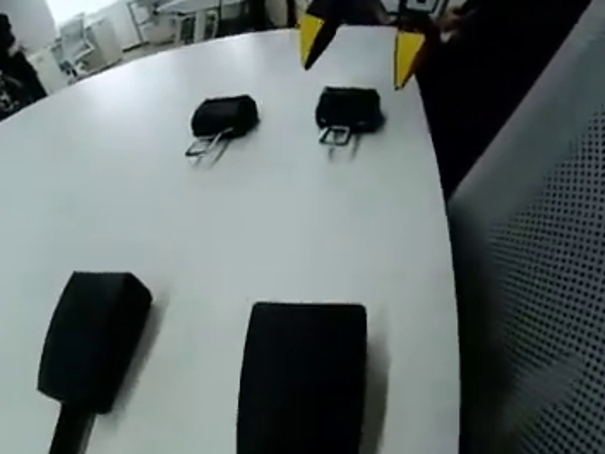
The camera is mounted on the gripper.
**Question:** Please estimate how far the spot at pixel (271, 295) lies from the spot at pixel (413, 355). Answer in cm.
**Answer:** 7.8 cm

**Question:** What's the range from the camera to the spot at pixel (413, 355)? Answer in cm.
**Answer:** 15.5 cm

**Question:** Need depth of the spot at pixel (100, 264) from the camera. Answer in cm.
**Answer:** 21.9 cm

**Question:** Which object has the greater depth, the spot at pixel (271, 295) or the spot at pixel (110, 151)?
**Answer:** the spot at pixel (110, 151)

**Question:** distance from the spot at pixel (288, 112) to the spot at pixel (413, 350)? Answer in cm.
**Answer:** 23.9 cm

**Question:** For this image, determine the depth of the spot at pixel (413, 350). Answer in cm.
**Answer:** 15.7 cm

